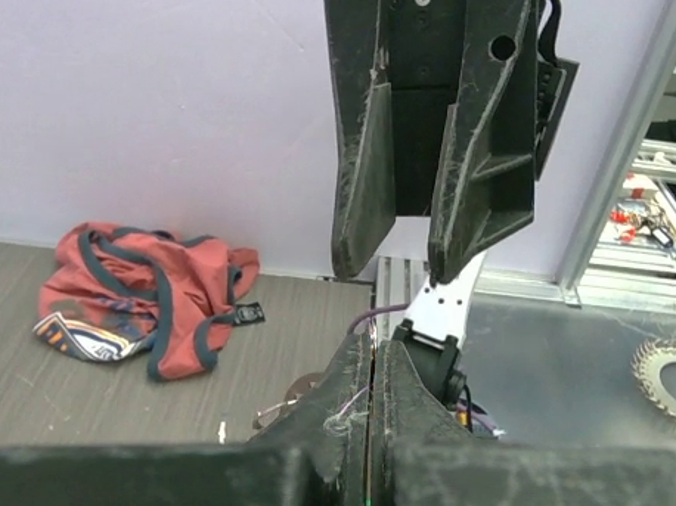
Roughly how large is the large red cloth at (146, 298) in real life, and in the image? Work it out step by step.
True size ≈ 23.0 cm
Edges: (54, 274), (234, 321)
Apparent size = √((234 - 54)² + (321 - 274)²) = 186 px
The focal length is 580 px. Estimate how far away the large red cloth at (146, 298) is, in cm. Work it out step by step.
Distance from the camera = focal length · true size / apparent size = 580 · 23.0 / 186 = 71.7 cm
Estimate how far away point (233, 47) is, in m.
0.70
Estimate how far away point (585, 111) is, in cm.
73.4
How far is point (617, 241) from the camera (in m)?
1.01
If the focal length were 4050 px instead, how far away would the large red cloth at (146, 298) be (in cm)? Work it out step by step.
Distance from the camera = focal length · true size / apparent size = 4050 · 23.0 / 186 = 500.8 cm
